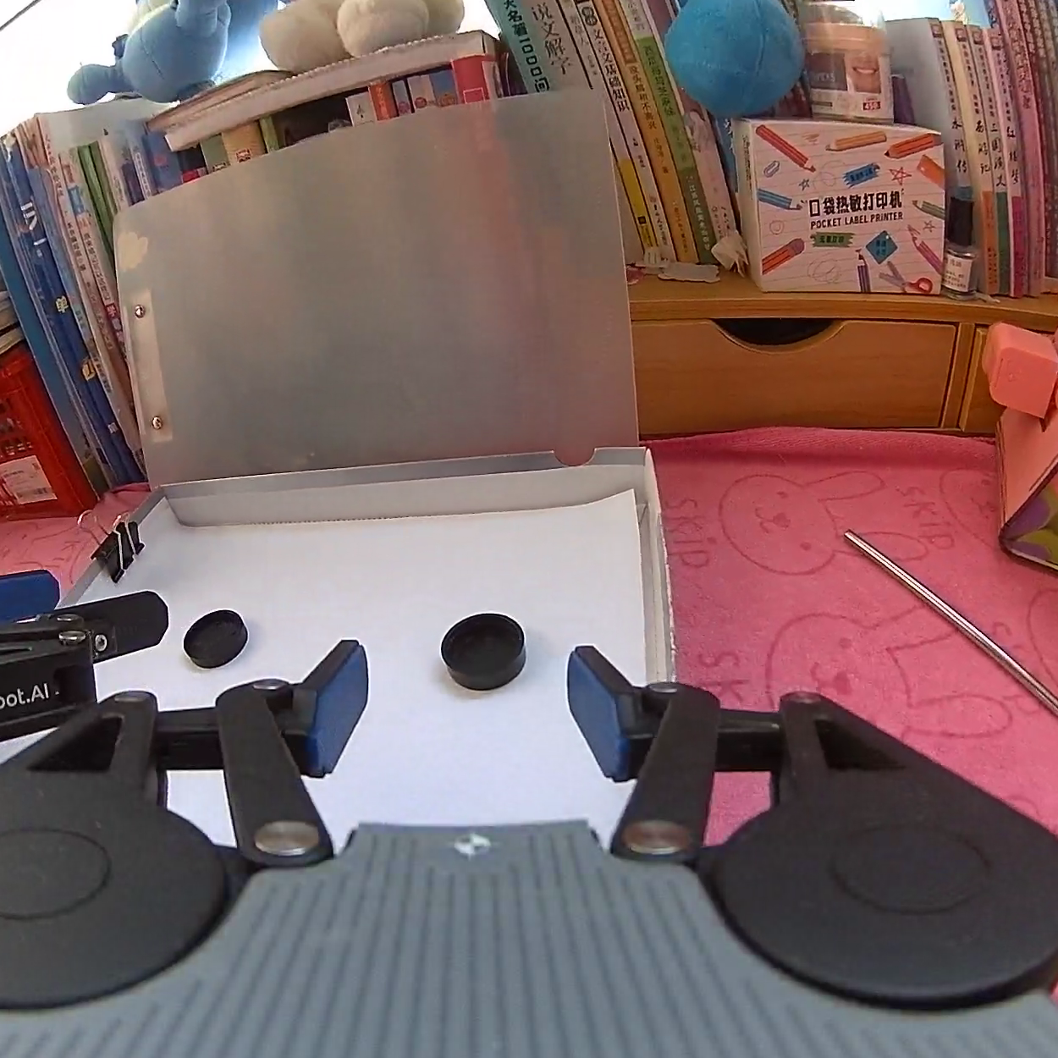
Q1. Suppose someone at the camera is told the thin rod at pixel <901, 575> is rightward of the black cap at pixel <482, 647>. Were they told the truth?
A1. yes

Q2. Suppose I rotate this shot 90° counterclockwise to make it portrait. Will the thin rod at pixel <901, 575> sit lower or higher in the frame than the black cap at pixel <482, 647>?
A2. higher

